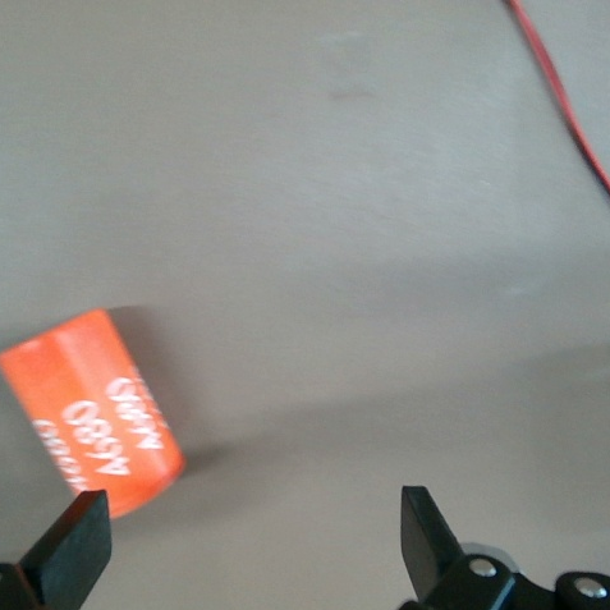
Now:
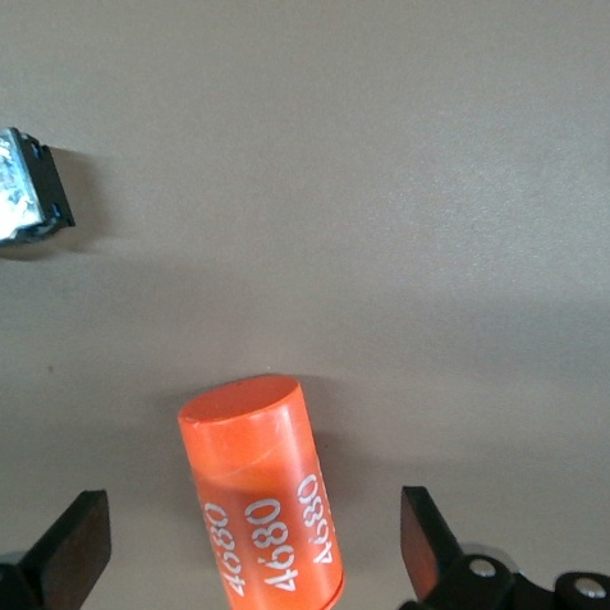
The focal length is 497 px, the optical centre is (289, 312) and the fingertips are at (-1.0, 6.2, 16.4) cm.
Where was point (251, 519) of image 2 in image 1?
[70, 421]
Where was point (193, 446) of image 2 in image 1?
[9, 375]
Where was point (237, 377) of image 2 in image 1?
[55, 322]
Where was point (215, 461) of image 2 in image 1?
[28, 381]
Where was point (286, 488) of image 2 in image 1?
[92, 390]
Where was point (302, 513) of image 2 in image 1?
[116, 408]
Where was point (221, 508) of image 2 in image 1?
[44, 420]
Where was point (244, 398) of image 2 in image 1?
[51, 330]
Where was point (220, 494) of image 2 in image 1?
[39, 408]
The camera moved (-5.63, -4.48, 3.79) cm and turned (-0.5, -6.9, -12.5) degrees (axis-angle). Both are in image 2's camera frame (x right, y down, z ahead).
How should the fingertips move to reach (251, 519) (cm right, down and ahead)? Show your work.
Match in image 1: (70, 421)
Lens distortion: small
With the camera's turn undone = (70, 421) rotated by (0.5, 6.9, 12.5) degrees = (121, 370)
Disparity in y = 370 - 519 = -149 px
Pixels from centre = 370 - 312 = 58 px
Depth = (focal length * move down - pixels from centre * move ahead) / disparity = (497 * (-4.48) - 58 * 3.79) / (-149) = (-2226.56 - 219.82) / (-149) = -2446.38 / (-149) = 16.4 cm
Right of the camera = (x - centre x) * depth / focal length = (251 - 289) * 16.4 / 497 = -1.3 cm
Down from the camera = (y - centre y) * depth / focal length = (519 - 312) * 16.4 / 497 = 6.8 cm
From the fingertips = (right, down, depth) - fingertips = (-1.3, 6.8, 16.4) - (-1.0, 6.2, 16.4) = (-0.3, 0.6, 0.0) cm
Would closing now pinch that exact spot? yes
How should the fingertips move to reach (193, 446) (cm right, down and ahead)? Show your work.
Match in image 1: (9, 375)
Lens distortion: small
With the camera's turn undone = (9, 375) rotated by (0.5, 6.9, 12.5) degrees = (77, 315)
Disparity in y = 315 - 446 = -131 px
Pixels from centre = 315 - 312 = 3 px
Depth = (focal length * move down - pixels from centre * move ahead) / disparity = (497 * (-4.48) - 3 * 3.79) / (-131) = (-2226.56 - 11.37) / (-131) = -2237.93 / (-131) = 17.1 cm
Right of the camera = (x - centre x) * depth / focal length = (193 - 289) * 17.1 / 497 = -3.3 cm
Down from the camera = (y - centre y) * depth / focal length = (446 - 312) * 17.1 / 497 = 4.6 cm
From the fingertips = (right, down, depth) - fingertips = (-3.3, 4.6, 17.1) - (-1.0, 6.2, 16.4) = (-2.3, -1.6, 0.7) cm
Would closing now pinch that exact spot? maybe
